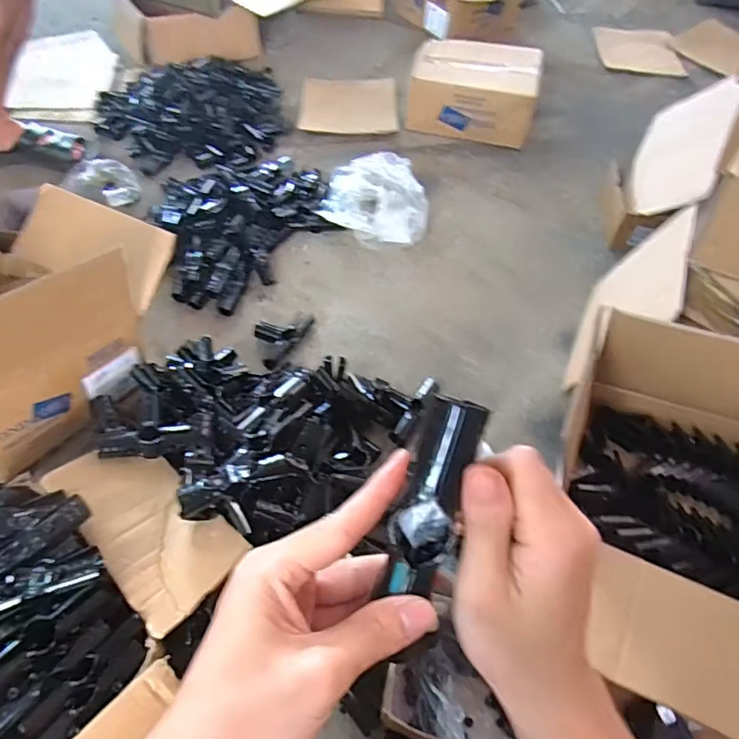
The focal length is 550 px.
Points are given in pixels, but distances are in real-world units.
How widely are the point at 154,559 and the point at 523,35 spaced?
7.026ft

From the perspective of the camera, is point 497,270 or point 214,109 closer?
point 497,270

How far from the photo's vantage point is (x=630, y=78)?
178.2 cm

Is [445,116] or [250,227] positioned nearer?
[250,227]

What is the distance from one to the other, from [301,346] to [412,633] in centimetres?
79.6

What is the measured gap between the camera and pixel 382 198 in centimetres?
121.8

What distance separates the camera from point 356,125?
4.891 ft

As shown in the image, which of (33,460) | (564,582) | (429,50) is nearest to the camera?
(564,582)

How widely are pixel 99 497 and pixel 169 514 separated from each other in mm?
85

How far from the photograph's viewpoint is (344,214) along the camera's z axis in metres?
1.214

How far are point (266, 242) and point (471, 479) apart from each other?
1012 mm

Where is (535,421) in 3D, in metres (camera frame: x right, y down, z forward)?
(0.297, 0.093, 0.978)

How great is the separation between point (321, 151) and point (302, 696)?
4.614ft

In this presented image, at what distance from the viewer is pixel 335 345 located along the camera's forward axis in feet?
3.362

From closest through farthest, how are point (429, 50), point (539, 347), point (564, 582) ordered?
point (564, 582)
point (539, 347)
point (429, 50)

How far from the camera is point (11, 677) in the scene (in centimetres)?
54.4

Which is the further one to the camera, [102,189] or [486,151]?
[486,151]

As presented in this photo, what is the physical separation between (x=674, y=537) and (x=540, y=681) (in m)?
0.505

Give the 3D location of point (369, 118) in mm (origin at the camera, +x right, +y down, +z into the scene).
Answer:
(1, -695, 1514)

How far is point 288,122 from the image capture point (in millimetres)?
1466

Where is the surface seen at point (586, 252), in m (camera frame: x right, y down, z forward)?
(0.481, -0.260, 1.211)

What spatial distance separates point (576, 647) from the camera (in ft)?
0.859

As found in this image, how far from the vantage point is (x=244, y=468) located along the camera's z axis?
0.670 m
